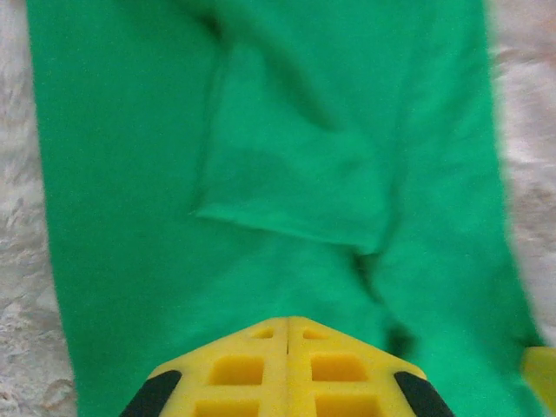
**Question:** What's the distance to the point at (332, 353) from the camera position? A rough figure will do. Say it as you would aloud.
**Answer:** seven centimetres

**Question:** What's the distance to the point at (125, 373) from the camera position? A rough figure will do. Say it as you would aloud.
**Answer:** eleven centimetres

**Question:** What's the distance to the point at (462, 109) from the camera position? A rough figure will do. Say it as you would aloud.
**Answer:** twenty centimetres

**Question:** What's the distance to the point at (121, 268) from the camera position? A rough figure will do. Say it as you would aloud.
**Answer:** twelve centimetres

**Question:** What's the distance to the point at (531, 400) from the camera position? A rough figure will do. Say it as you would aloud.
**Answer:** nineteen centimetres

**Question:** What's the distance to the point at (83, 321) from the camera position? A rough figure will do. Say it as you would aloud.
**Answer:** eleven centimetres

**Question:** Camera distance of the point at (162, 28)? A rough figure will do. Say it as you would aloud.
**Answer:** thirteen centimetres

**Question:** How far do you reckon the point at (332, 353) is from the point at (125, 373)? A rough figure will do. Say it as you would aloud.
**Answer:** eight centimetres

